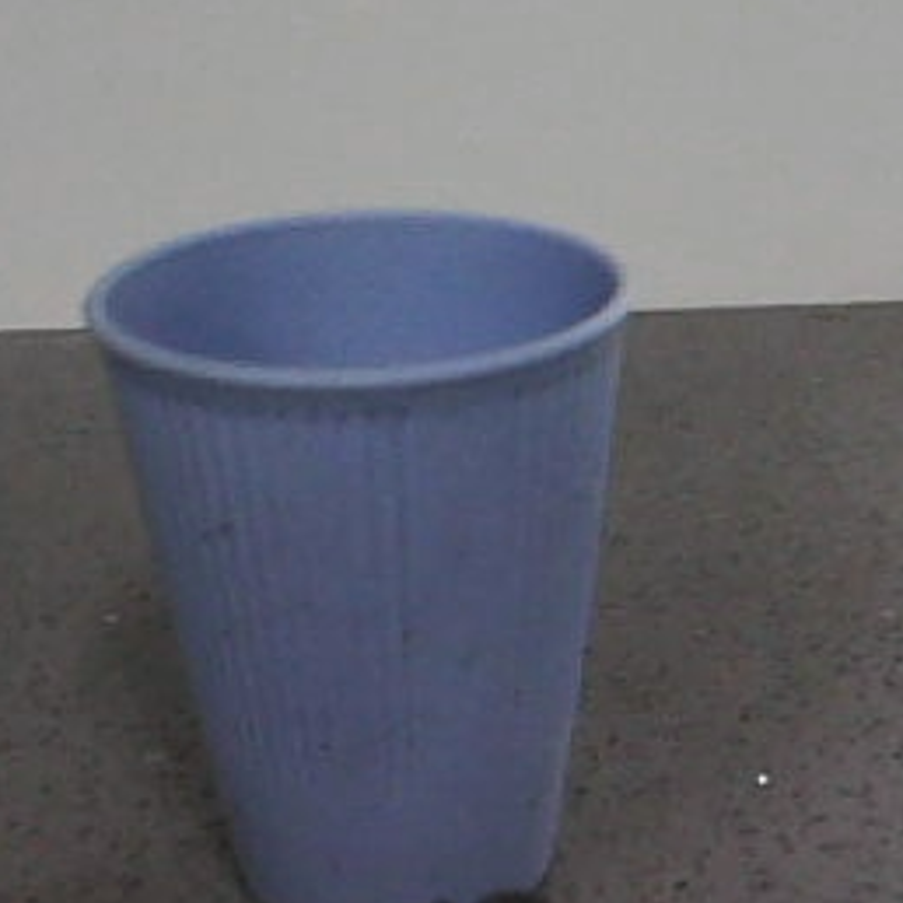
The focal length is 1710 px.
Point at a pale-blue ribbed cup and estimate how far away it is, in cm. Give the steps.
Location: (362, 561)
Opposite edges: (172, 616), (604, 497)
Apparent span = sqrt((604 - 172)^2 + (616 - 497)^2) = 448 px
True span: about 6.8 cm
Depth = focal length * true span / apparent span = 1710 * 6.8 / 448 = 26.0 cm
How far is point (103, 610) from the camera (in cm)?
39.1
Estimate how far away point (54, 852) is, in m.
0.308
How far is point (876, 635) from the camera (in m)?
0.372
